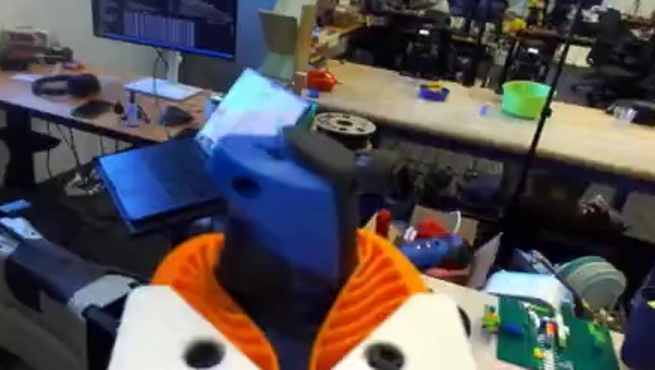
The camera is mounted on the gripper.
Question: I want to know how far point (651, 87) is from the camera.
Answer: approx. 16.7 ft

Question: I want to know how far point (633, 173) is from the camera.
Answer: approx. 6.4 ft

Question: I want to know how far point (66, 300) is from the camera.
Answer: approx. 1.4 ft

